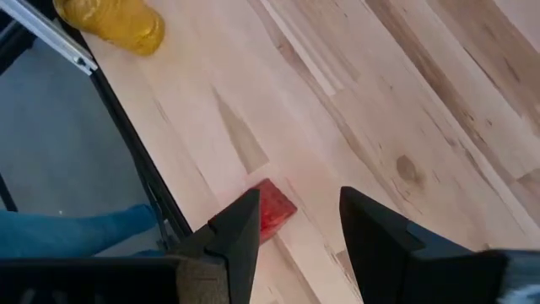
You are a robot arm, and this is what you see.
gripper to the yellow vase at pixel <124, 21> move?? left right up down fwd back
Measure in centimeters. Round it.
=> left by 18 cm, then up by 9 cm, then forward by 23 cm
